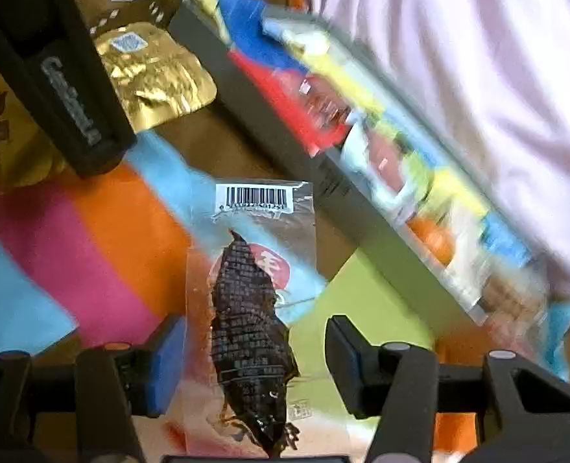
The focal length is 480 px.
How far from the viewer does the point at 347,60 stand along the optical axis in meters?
0.49

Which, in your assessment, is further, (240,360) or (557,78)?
(557,78)

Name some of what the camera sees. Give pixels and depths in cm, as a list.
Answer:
- box [285,143]: 28.8 cm
- dark dried strip [249,312]: 13.8 cm

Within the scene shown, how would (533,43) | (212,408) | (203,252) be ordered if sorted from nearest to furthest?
(212,408)
(203,252)
(533,43)

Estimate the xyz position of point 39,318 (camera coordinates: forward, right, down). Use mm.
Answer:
(162, -92, 34)

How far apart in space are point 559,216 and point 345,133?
0.30 m

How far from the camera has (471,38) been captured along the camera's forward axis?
450 millimetres

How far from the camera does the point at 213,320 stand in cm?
13.6

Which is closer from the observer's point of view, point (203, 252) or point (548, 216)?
point (203, 252)

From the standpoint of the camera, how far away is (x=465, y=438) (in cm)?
23.1

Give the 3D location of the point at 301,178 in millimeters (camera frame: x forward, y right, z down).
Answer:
(290, 10, -32)

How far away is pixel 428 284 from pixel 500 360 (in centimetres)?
18.4

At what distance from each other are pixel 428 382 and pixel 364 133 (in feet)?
0.84

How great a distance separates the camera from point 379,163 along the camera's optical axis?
1.005ft

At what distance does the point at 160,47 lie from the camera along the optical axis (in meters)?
0.20

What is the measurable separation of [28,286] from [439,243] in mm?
212

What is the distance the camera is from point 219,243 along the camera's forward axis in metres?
0.16

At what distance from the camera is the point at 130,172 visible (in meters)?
0.22
